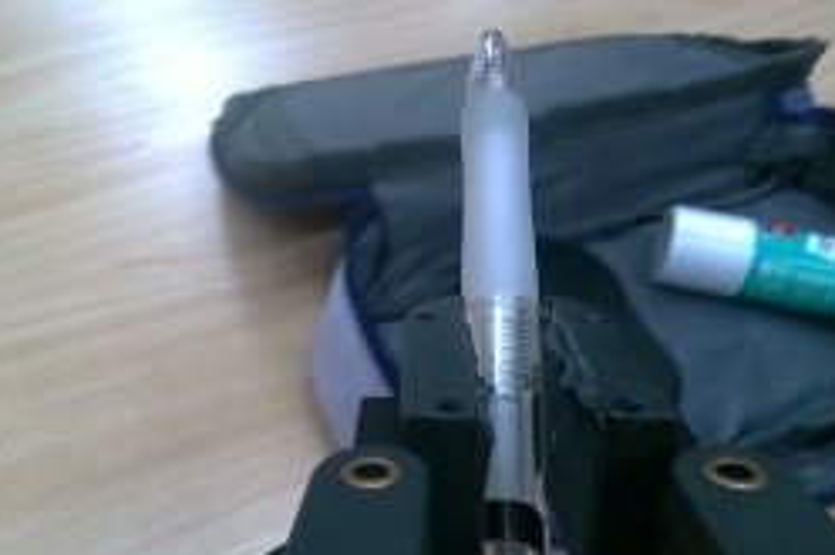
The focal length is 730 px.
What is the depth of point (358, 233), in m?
0.216
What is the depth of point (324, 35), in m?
0.332
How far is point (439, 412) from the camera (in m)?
0.080
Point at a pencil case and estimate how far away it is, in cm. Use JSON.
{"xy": [678, 119], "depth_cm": 24.8}
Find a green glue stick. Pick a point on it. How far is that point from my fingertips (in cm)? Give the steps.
Where the fingertips would meet: pixel (499, 363), depth: about 11.2 cm
Green glue stick: pixel (725, 257), depth: about 22.9 cm
Ahead = object depth - fingertip depth = 22.9 - 11.2 = 11.7 cm
Right of the fingertips: about 8.1 cm
Down from the fingertips: about -3.1 cm
Total distance = sqrt(ahead^2 + right^2 + down^2) = sqrt(11.7^2 + 8.1^2 + (-3.1)^2) = 14.6 cm
